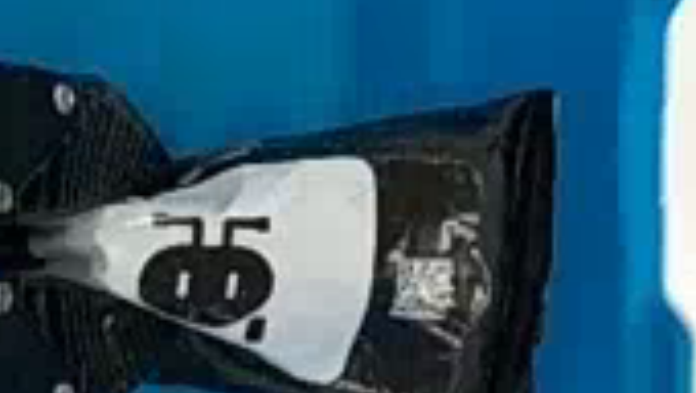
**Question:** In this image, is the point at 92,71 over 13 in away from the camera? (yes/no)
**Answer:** No

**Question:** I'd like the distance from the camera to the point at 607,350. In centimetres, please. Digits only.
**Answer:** 20.9

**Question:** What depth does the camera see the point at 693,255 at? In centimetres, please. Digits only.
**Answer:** 31.0

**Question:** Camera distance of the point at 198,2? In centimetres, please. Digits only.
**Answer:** 23.5

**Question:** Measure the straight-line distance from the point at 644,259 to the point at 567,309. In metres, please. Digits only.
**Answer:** 0.023

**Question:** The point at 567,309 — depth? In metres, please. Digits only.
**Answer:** 0.220

